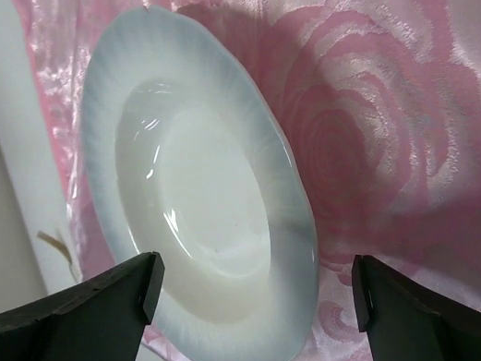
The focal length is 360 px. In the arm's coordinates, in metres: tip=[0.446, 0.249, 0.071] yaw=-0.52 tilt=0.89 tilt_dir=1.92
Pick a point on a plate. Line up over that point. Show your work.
Plate: at (196, 191)
Going straight down, the gripper lands at: (279, 251)
Offset right in the image ≈ -0.093 m
Offset up in the image ≈ 0.004 m
Image right, in the arm's axes = (cos(yaw), sin(yaw)) = (cos(-0.52), sin(-0.52)) = (0.868, -0.497)
Image up, in the arm's axes = (-sin(yaw), cos(yaw)) = (0.497, 0.868)
Move = offset right * image right + offset up * image up = -0.093 * (0.868, -0.497) + 0.004 * (0.497, 0.868) = (-0.079, 0.050) m
Goal = tip + move = (0.446, 0.249) + (-0.079, 0.050) = (0.367, 0.299) m
Distance to move = sqrt((-0.079)^2 + 0.050^2) = 0.093 m
Lined up to begin with (within 0.02 m)? 0.093 >= 0.02, so no
